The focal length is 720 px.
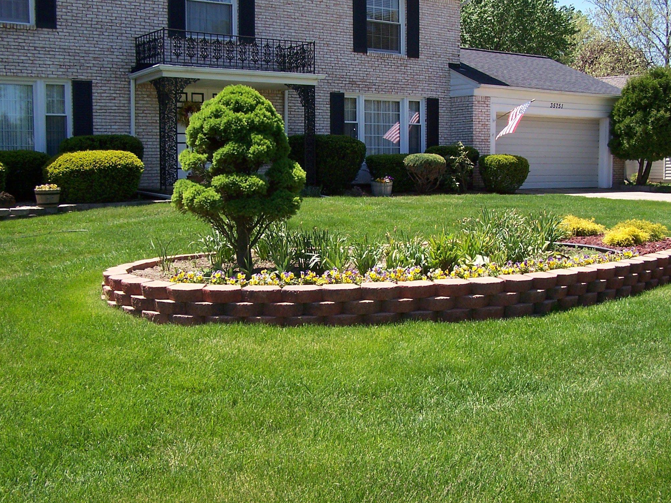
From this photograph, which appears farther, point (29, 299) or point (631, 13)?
point (631, 13)

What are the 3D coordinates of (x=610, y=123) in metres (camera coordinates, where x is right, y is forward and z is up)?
(9.08, 23.69, 4.24)

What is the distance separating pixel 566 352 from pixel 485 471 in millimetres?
1956

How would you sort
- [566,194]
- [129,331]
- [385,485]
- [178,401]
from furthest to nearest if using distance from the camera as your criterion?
[566,194] → [129,331] → [178,401] → [385,485]

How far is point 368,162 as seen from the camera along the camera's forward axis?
61.0 feet

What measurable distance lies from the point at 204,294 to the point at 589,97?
20.3 metres

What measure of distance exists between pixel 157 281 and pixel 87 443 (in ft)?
8.00

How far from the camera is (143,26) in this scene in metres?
16.6

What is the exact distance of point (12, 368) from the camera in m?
4.69

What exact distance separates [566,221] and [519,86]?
12.7 metres

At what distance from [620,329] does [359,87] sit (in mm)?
14966

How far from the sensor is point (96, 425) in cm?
384

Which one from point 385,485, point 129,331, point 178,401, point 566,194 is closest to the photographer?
point 385,485

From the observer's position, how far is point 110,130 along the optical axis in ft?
53.7

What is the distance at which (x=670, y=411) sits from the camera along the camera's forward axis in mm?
4141

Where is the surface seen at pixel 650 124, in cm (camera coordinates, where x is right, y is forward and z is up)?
(969, 2206, 390)

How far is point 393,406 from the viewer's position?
13.7ft

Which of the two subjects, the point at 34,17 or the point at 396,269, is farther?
the point at 34,17

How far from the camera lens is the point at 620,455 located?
3.60m

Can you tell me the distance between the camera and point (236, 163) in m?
6.31

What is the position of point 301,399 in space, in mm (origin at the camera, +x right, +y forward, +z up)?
(-199, 4218, -861)

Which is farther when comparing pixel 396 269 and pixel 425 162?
pixel 425 162

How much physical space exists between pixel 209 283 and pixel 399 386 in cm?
219
